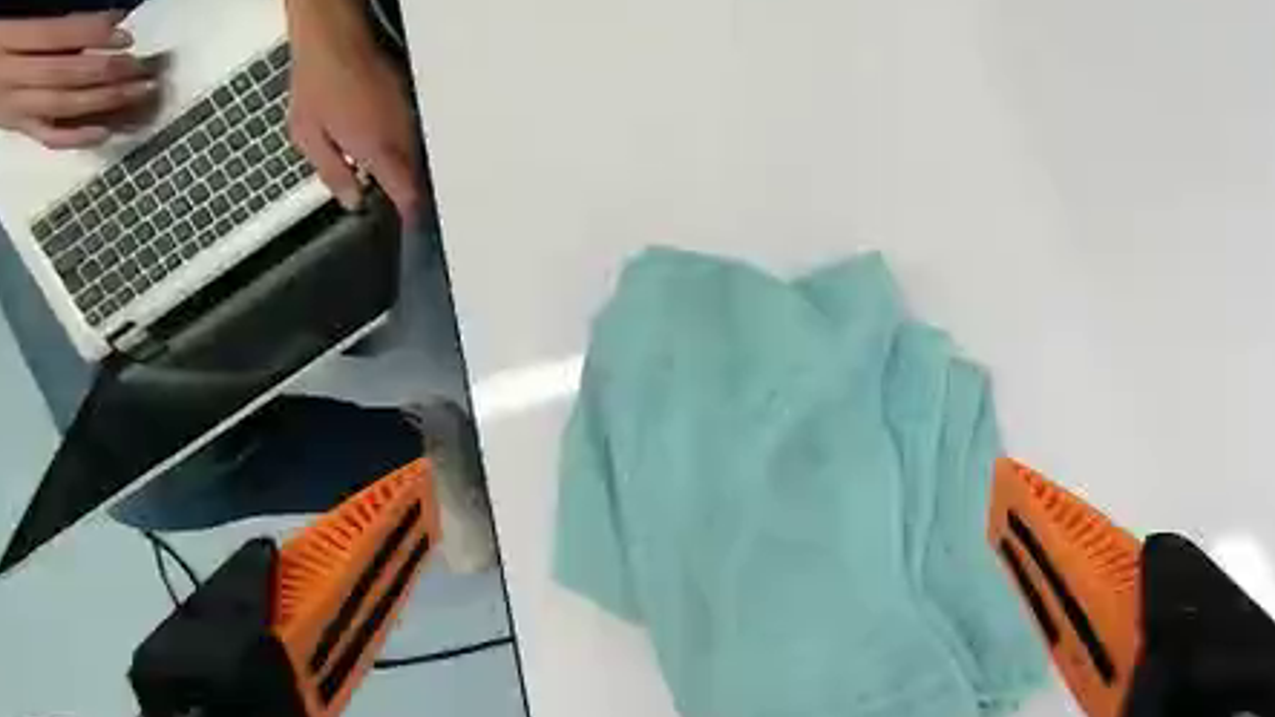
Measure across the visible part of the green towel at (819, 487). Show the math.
Actual span ≈ 16.4 cm
Edge pixels: (653, 640), (959, 360)
Span in the image = √((959 - 653)² + (640 - 360)²) = 415 px
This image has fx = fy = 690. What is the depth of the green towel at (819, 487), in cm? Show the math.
Distance from the camera = focal length × actual span / span in the image = 690 × 16.4 / 415 = 27.3 cm
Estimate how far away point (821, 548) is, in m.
0.248
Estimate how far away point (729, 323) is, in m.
0.271
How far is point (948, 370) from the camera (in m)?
0.284
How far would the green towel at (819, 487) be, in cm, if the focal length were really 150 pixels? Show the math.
Distance from the camera = focal length × actual span / span in the image = 150 × 16.4 / 415 = 5.9 cm
